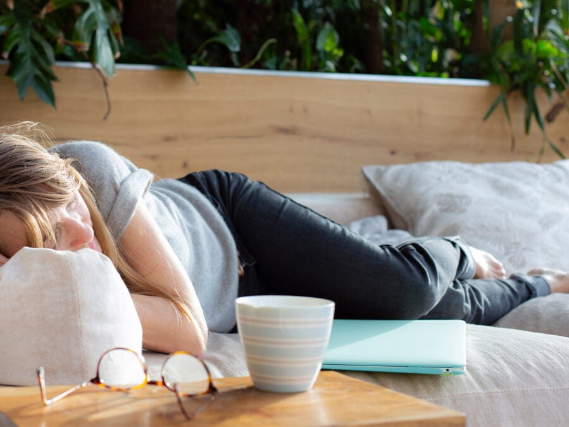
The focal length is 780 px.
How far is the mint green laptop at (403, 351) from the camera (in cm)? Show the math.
Endpoints: (327, 347), (466, 347)
True span ≈ 20.8 cm
Span in the image = 466 - 327 = 139 px
Depth = focal length · true span / span in the image = 780 · 20.8 / 139 = 116.7 cm
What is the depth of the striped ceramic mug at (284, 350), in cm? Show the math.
Endpoints: (236, 323), (333, 323)
True span ≈ 8.2 cm
Span in the image = 333 - 236 = 97 px
Depth = focal length · true span / span in the image = 780 · 8.2 / 97 = 65.9 cm
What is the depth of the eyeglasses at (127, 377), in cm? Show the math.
Endpoints: (36, 372), (217, 390)
True span ≈ 16.0 cm
Span in the image = √((217 - 36)² + (390 - 372)²) = 182 px
Depth = focal length · true span / span in the image = 780 · 16.0 / 182 = 68.6 cm
